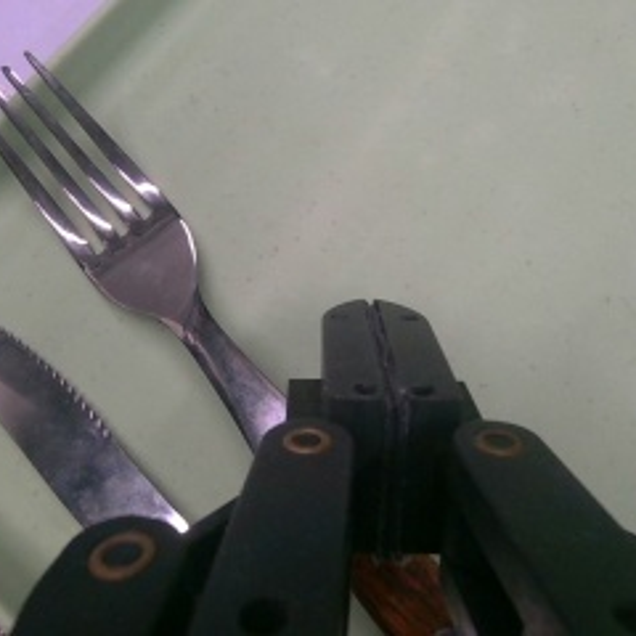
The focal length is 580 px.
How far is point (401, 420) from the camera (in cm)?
7.5
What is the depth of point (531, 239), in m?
0.124
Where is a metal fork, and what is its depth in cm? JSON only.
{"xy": [136, 261], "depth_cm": 12.7}
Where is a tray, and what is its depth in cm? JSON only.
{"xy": [555, 170], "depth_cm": 12.8}
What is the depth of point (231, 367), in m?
0.120
